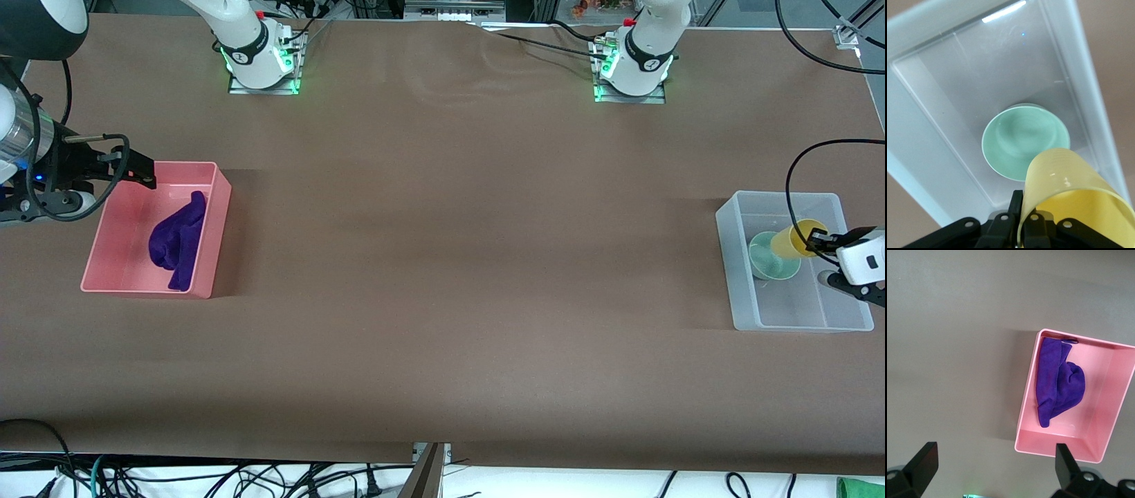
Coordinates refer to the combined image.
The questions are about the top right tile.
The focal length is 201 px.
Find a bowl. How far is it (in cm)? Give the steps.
Location: (1025, 142)
Edges: (989, 164), (1055, 115)
Size in the image = sqrt((1055 - 989)^2 + (164 - 115)^2) = 82 px
Real size: about 11.7 cm
Depth = focal length * real size / size in the image = 201 * 11.7 / 82 = 28.7 cm
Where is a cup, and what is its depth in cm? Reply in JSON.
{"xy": [1076, 201], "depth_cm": 21.1}
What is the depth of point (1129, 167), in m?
0.36
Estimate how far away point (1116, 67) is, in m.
0.28
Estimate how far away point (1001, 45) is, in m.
0.26
